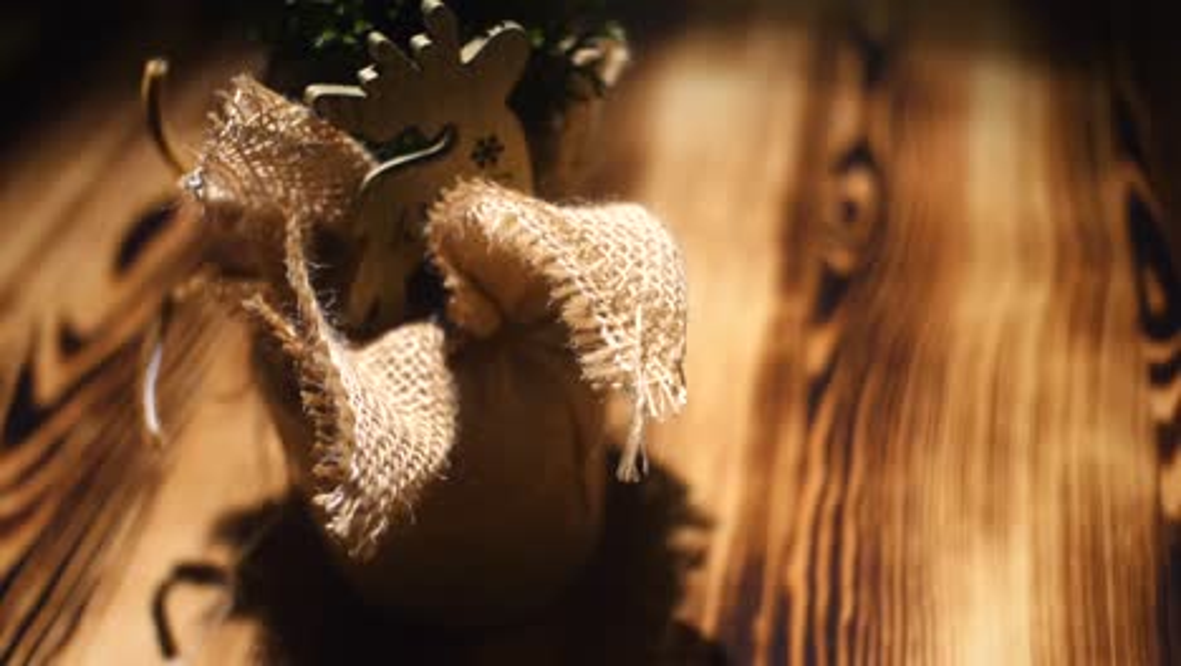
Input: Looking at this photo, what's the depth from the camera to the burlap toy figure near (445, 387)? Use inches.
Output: ~17.0 in
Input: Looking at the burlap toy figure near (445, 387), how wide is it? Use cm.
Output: ~9.5 cm
